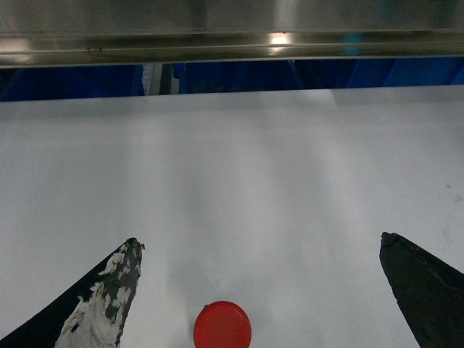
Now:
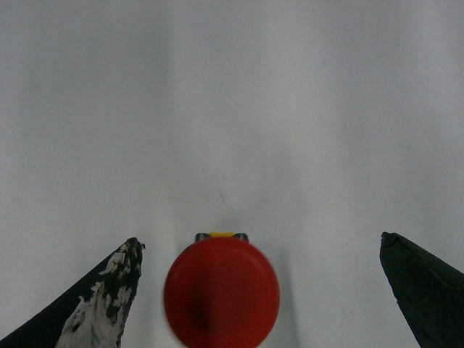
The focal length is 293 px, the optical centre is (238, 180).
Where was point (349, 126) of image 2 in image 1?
[300, 234]
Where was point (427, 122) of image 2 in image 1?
[348, 229]
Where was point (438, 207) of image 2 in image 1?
[362, 284]
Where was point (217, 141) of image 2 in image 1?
[219, 248]
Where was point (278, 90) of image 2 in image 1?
[255, 213]
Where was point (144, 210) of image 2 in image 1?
[173, 298]
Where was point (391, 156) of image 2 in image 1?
[328, 252]
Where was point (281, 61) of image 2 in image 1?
[255, 195]
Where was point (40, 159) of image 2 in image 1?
hidden
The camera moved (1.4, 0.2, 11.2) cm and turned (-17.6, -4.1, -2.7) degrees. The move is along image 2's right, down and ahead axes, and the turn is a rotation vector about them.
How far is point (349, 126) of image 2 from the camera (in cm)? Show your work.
In image 1: (300, 234)
Lens distortion: small
With the camera's turn undone = (300, 234) rotated by (17.6, 4.1, 2.7) degrees = (321, 147)
Disparity in x = 321 − 349 = -28 px
Pixels from centre = 321 − 238 = 83 px
Depth = (focal length × move right − pixels from centre × move ahead) ÷ disparity = (293 × 1.4 − 83 × 11.2) ÷ (-28) = (410.2 − 929.6) ÷ (-28) = -519.4 ÷ (-28) = 18.6 cm
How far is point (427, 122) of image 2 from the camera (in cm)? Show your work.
In image 1: (348, 229)
Lens distortion: small
With the camera's turn undone = (348, 229) rotated by (17.6, 4.1, 2.7) degrees = (372, 144)
Disparity in x = 372 − 427 = -55 px
Pixels from centre = 372 − 238 = 134 px
Depth = (focal length × move right − pixels from centre × move ahead) ÷ disparity = (293 × 1.4 − 134 × 11.2) ÷ (-55) = (410.2 − 1500.8) ÷ (-55) = -1090.6 ÷ (-55) = 19.8 cm
